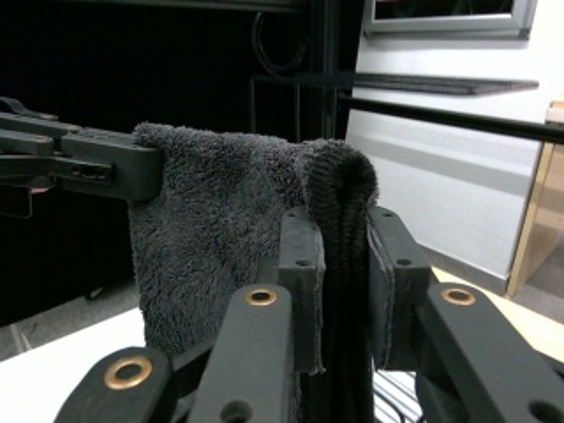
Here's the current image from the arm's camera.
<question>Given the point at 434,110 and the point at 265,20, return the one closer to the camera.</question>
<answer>the point at 434,110</answer>
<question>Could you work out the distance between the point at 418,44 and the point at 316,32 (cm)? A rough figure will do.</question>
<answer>38 cm</answer>
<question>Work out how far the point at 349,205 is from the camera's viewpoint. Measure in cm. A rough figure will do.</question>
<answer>10 cm</answer>
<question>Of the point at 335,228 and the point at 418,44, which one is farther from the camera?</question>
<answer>the point at 418,44</answer>
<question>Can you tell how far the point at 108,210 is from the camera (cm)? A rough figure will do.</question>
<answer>129 cm</answer>
